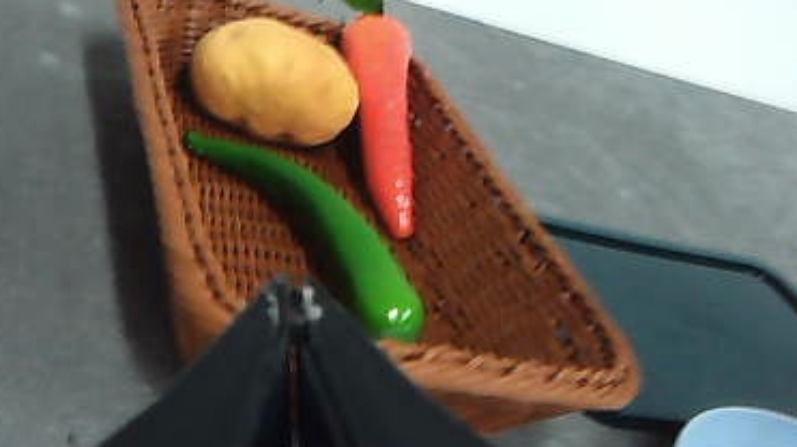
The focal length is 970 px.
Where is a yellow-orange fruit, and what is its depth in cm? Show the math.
Position in the image: (273, 78)
Opposite edges: (191, 53), (358, 109)
Apparent size = sqrt((358 - 191)^2 + (109 - 53)^2) = 176 px
Actual size ≈ 9.3 cm
Depth = focal length * actual size / apparent size = 970 * 9.3 / 176 = 51.3 cm
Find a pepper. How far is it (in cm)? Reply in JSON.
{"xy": [310, 215], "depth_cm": 44.5}
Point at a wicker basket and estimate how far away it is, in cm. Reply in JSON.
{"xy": [235, 243], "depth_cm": 43.6}
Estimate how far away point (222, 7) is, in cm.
55.1
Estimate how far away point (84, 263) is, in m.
0.400
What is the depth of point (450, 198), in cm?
50.0
